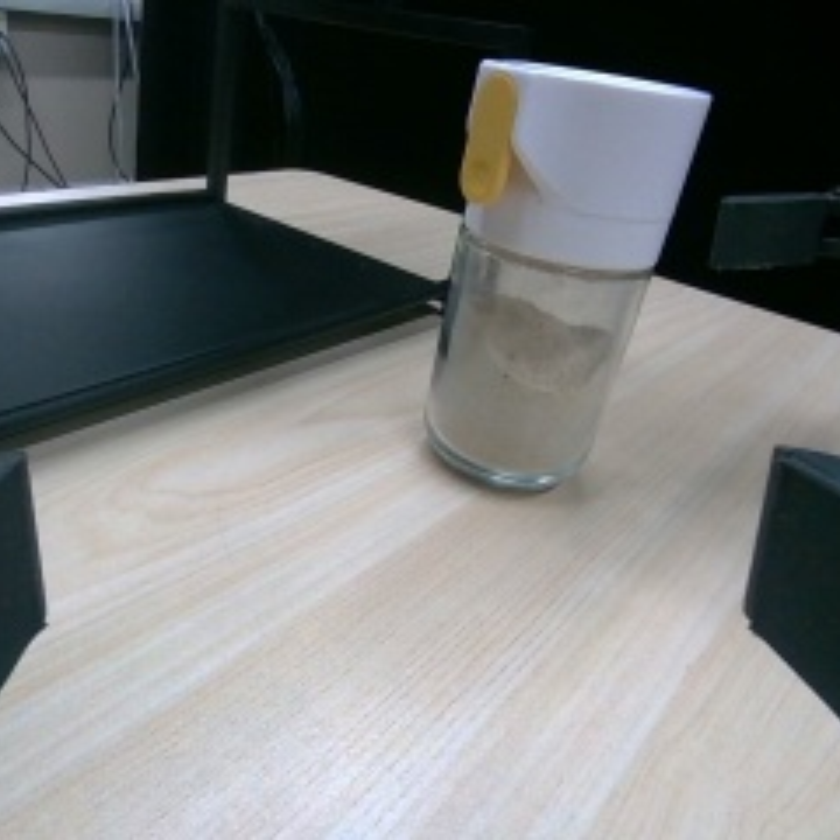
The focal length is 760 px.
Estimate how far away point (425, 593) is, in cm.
21.7
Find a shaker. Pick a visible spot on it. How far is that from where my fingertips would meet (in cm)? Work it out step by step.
Where the fingertips would meet: pixel (397, 471), depth ≈ 11.4 cm
Shaker: pixel (551, 278), depth ≈ 22.1 cm
Forward = object depth − fingertip depth = 22.1 − 11.4 = 10.7 cm
Right of the fingertips ≈ 5.4 cm
Down from the fingertips ≈ -4.9 cm
Total distance = √(forward² + right² + down²) = √(10.7² + 5.4² + (-4.9)²) = 12.9 cm
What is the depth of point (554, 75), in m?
0.194
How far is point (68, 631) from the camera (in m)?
0.187
